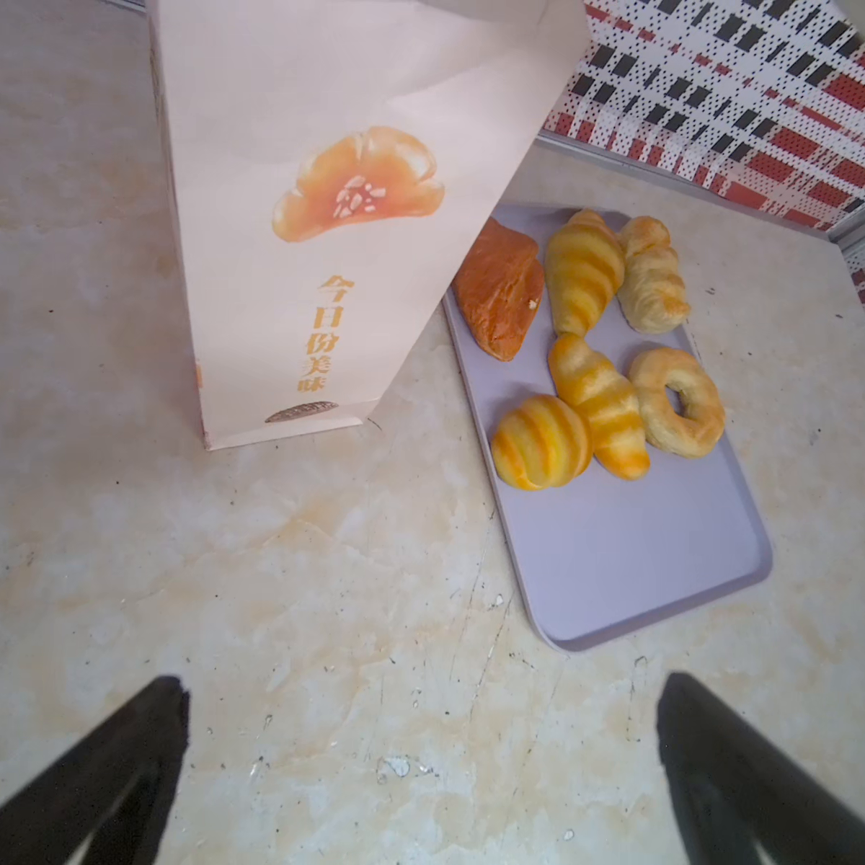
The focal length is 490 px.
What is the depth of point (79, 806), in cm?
7.1
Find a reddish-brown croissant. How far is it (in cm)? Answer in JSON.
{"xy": [501, 290], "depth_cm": 40.0}
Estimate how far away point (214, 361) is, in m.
0.216
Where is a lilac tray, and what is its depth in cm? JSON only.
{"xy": [657, 585], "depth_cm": 40.4}
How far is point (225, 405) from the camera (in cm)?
26.3
